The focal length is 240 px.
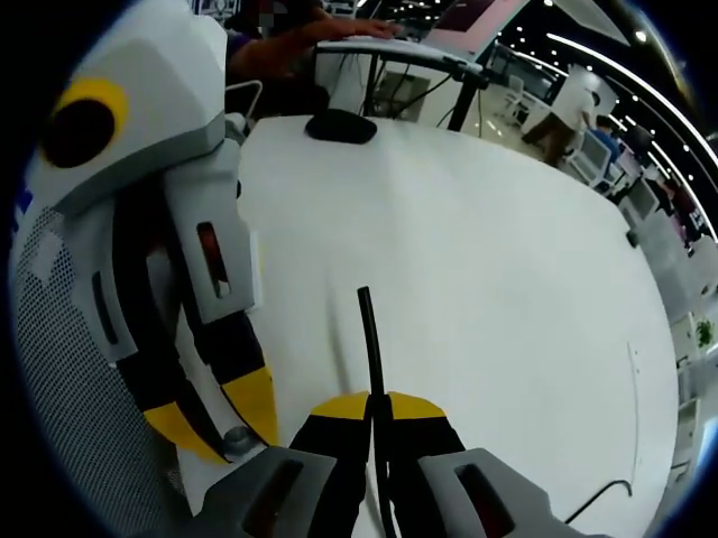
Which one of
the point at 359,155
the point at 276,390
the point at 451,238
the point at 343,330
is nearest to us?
the point at 276,390

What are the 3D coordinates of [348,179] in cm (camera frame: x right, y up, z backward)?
(-2.3, 11.1, -25.0)

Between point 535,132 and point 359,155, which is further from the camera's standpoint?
point 535,132

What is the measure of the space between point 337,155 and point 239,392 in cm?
28.3

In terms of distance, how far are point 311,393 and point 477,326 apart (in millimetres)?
142

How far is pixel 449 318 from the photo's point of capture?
0.604ft

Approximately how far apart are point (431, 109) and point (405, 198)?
166.4 cm

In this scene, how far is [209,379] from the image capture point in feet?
0.43

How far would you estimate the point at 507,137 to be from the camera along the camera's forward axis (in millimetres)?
2400

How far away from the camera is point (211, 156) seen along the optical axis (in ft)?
0.20

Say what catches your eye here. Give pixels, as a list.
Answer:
- black cable [369, 336]

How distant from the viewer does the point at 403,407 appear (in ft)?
0.28

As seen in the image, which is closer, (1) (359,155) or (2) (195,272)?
(2) (195,272)

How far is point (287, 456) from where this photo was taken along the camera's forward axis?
4.8 centimetres

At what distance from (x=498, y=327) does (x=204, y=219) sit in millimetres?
220

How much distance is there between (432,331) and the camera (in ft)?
0.58

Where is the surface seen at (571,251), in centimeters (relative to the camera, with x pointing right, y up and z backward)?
(31.8, 4.2, -27.0)

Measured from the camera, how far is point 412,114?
1.48 meters
